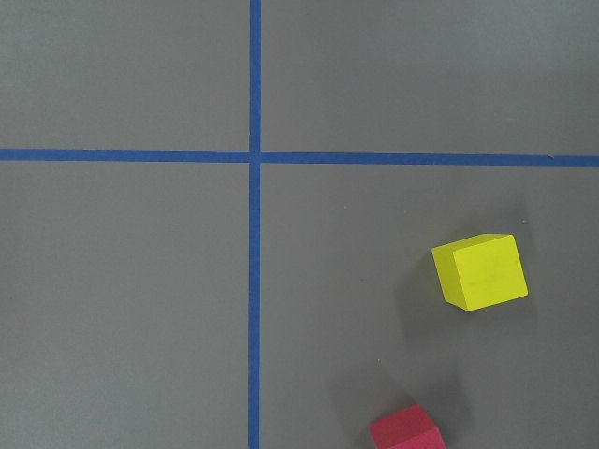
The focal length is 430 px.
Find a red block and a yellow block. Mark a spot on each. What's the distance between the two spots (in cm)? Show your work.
Red block: pixel (408, 429), depth ≈ 35.0 cm
Yellow block: pixel (479, 267), depth ≈ 33.7 cm
Offset in the image plane ≈ 14.2 cm
Depth offset = 35.0 − 33.7 = 1.3 cm
Distance = √(offset in the image plane² + depth offset²) = √(14.2² + 1.3²) = 14.3 cm
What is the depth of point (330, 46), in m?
0.38
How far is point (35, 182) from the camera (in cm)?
37.1
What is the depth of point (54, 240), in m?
0.37
